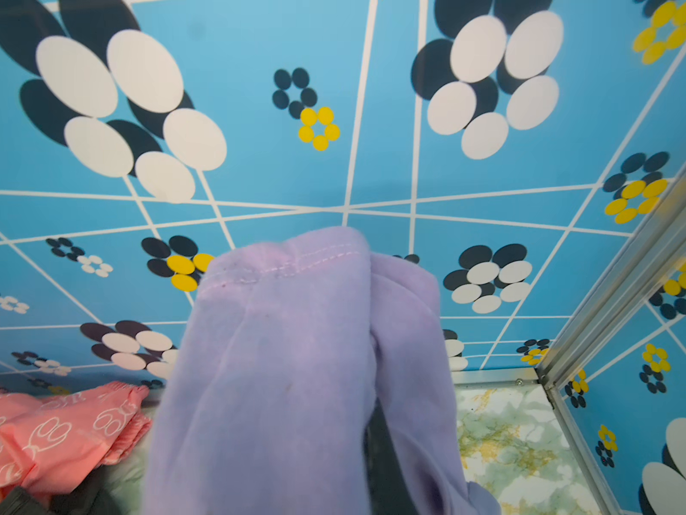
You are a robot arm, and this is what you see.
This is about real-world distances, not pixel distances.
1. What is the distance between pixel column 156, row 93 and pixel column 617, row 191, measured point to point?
Roughly 0.461 m.
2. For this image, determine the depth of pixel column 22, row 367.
About 0.527 m from the camera.
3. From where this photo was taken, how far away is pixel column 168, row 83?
Looks like 0.236 m.
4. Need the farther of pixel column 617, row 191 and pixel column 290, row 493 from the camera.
My answer is pixel column 617, row 191.
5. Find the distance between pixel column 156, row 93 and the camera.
0.240 m, roughly.
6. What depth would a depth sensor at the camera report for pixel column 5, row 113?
The depth is 0.249 m.
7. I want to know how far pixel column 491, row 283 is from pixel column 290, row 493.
Just about 0.402 m.
